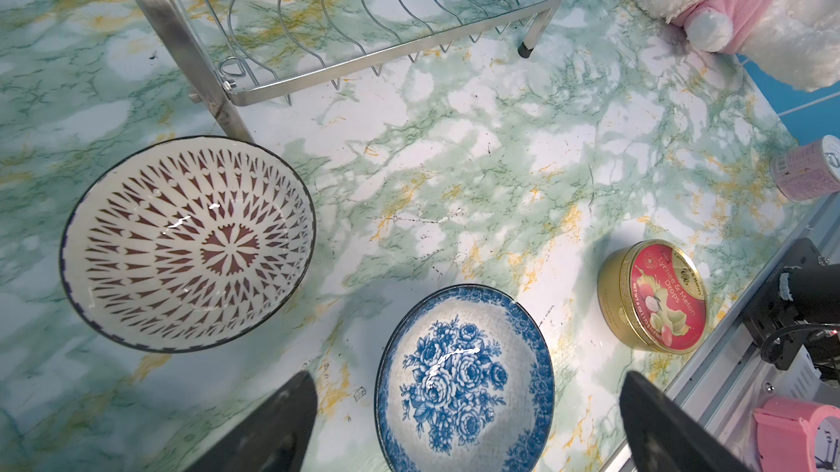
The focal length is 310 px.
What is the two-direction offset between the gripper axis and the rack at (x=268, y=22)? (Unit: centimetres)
left: 18.0 centimetres, up: 10.3 centimetres
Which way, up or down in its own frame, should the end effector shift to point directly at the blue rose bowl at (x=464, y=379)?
down
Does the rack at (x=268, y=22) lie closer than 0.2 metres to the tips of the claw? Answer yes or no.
no
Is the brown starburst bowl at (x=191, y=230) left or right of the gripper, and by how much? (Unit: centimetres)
left: 18.1 centimetres
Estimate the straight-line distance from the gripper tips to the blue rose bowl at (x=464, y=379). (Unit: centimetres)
16.5 centimetres
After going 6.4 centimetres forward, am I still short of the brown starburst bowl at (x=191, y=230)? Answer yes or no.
yes
